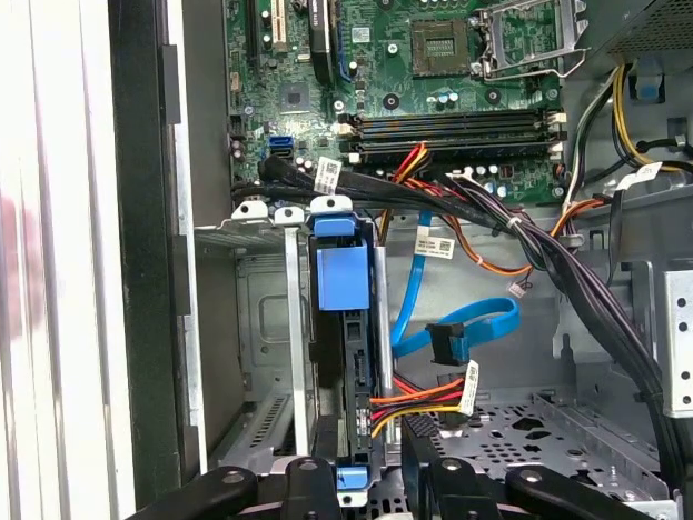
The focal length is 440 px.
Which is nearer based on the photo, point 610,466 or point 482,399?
point 610,466

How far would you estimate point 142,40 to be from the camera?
0.557 feet

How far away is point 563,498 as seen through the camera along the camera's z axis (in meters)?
0.098

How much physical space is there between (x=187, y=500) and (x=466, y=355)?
146mm

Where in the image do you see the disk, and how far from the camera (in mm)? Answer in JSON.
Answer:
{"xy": [344, 363], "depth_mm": 190}

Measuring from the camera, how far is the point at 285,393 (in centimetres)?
32.3

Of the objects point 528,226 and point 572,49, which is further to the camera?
point 572,49

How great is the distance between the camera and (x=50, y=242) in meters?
0.347

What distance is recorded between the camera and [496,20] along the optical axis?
32.1 centimetres

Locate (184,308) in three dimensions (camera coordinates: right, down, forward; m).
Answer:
(-0.064, 0.019, 0.173)

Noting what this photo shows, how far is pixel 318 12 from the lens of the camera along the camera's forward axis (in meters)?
0.258

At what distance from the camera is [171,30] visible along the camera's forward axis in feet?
0.579

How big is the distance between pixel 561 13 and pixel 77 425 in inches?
18.64

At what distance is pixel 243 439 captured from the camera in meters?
0.242

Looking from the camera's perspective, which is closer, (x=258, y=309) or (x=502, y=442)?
(x=502, y=442)

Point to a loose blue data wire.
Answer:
[463,327]

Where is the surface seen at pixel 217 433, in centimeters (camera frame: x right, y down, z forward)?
(-7.0, 9.5, 23.8)

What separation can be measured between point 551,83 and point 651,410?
232 millimetres

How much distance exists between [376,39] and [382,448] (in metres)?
0.282

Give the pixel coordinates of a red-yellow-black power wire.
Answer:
(418, 397)
